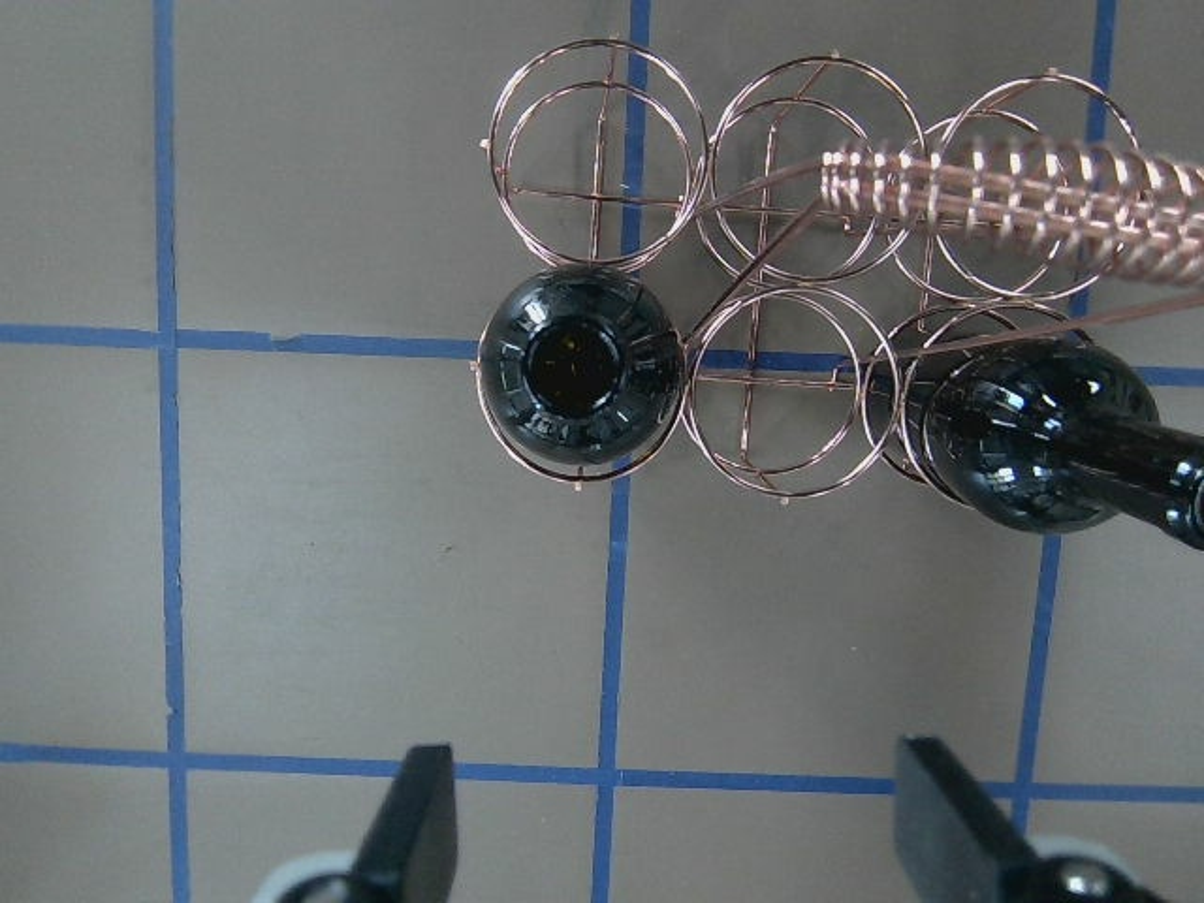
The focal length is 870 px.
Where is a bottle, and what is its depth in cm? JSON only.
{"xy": [1039, 431], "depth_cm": 28.9}
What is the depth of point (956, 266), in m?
0.451
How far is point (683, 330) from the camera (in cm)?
46.1
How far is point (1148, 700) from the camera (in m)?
0.488
